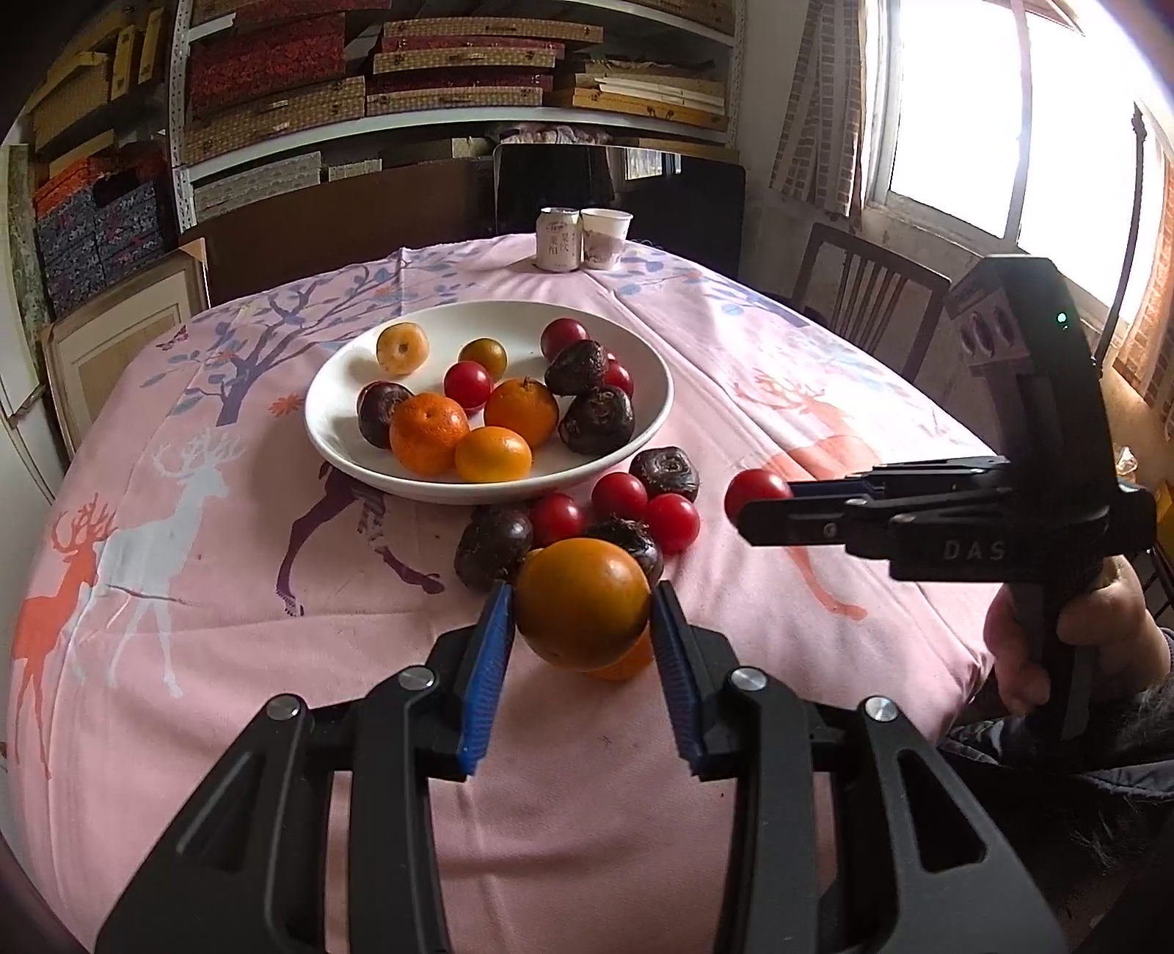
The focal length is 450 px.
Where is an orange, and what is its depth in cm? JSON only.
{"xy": [430, 425], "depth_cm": 23.3}
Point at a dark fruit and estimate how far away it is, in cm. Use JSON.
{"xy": [596, 425], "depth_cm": 26.3}
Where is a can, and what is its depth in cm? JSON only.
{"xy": [560, 236], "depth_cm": 55.7}
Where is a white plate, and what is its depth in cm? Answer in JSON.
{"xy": [515, 323], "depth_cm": 39.3}
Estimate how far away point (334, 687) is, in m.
0.162
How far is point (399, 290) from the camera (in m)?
0.526
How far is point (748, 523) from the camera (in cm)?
17.0
